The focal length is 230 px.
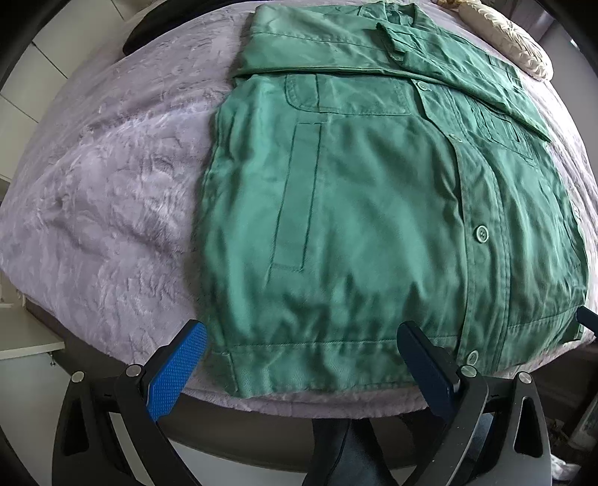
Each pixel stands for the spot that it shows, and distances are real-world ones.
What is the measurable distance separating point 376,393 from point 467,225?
171 millimetres

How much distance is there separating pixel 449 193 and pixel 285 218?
0.480ft

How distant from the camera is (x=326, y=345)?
16.2cm

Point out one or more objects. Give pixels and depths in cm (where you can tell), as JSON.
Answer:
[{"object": "lowest button", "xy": [472, 357], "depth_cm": 14.5}, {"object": "folded sleeves", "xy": [429, 48]}, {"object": "cream cushion", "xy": [504, 37]}, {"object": "bed", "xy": [111, 194], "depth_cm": 18.0}, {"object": "green jacket", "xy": [373, 209], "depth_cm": 17.4}]

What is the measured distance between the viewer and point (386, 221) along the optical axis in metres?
0.171

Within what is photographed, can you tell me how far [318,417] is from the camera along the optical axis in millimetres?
185

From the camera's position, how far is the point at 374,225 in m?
0.171

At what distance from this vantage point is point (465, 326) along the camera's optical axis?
0.150m

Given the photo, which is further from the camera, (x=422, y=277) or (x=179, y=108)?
(x=179, y=108)

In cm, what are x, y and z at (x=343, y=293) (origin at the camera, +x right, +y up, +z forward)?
(3.1, -3.0, 16.2)

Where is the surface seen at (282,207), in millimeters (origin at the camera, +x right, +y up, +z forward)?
(-14, 36, 177)

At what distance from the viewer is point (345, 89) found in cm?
20.3

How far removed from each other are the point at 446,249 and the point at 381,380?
12.4 cm

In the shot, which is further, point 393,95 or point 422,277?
point 393,95

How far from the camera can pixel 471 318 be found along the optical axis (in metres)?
0.149

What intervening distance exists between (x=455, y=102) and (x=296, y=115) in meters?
0.220

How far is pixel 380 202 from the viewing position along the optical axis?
0.175 metres

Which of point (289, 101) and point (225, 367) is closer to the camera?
point (225, 367)
